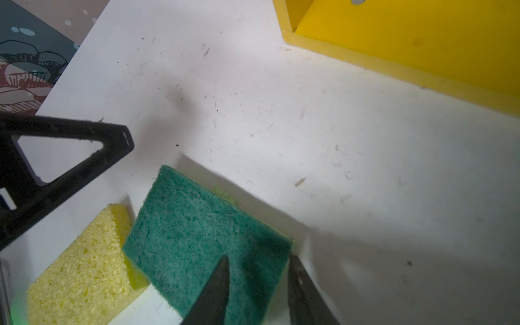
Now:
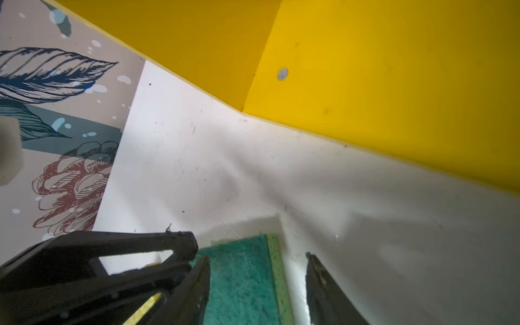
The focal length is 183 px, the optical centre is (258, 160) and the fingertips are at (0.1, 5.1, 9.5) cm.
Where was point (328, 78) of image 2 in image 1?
[423, 9]
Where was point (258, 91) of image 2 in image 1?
[321, 12]
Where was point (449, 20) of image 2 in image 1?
out of view
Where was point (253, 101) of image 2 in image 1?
[311, 24]
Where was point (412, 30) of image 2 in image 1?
out of view
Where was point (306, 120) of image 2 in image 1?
[387, 49]
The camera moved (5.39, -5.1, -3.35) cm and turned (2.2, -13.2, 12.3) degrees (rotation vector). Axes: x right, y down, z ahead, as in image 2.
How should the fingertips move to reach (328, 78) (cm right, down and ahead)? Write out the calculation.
Same point in image 1: (423, 9)
Lens distortion: small
Corrected for the turn = (423, 9) rotated by (-2.2, 13.2, -12.3) degrees = (462, -59)
Shift in y = -59 − 78 = -137 px
Pixels from centre = -59 − 160 = -219 px
Depth = (focal length × move down − pixels from centre × move ahead) / shift = (183 × (-5.1) − (-219) × (-3.35)) / (-137) = (-933.3 − 733.65) / (-137) = -1666.95 / (-137) = 12.2 cm
Right of the camera ≈ 4.7 cm
Down from the camera ≈ -5.1 cm
Offset = (right, down, depth) − fingertips = (4.7, -5.1, 12.2) − (0.1, 5.1, 9.5) = (4.6, -10.2, 2.7) cm
Between the fingers? no
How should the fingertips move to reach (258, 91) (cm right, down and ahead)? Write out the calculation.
Same point in image 1: (321, 12)
Lens distortion: small
Corrected for the turn = (321, 12) rotated by (-2.2, 13.2, -12.3) degrees = (334, -4)
Shift in y = -4 − 91 = -95 px
Pixels from centre = -4 − 160 = -164 px
Depth = (focal length × move down − pixels from centre × move ahead) / shift = (183 × (-5.1) − (-164) × (-3.35)) / (-95) = (-933.3 − 549.4) / (-95) = -1482.7 / (-95) = 15.6 cm
Right of the camera ≈ 0.0 cm
Down from the camera ≈ -5.5 cm
Offset = (right, down, depth) − fingertips = (0.0, -5.5, 15.6) − (0.1, 5.1, 9.5) = (-0.1, -10.6, 6.1) cm
Between the fingers? no
